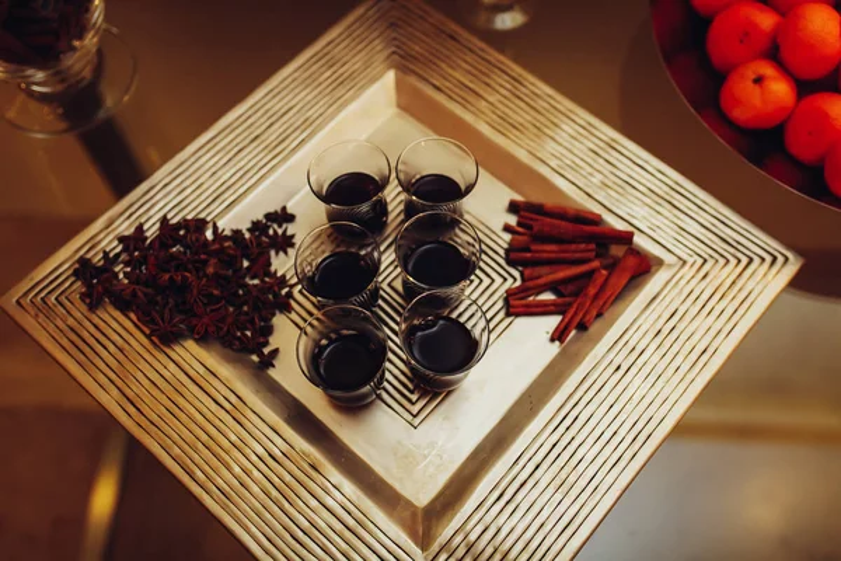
### How far into the scene is the bundle of cinnamon sticks @ <568, 264>, counting from the camera (centimetres)? No need to be exact. Just the number.
66

### Please report the distance between the lens and the shot glass @ <344, 354>. Give it in centimetres. No need to be exact. Just the number.
63

### In this picture, how far from the camera is the cinnamon stick @ <579, 232> (centimetres)? No need to be exact. Just the number.
66

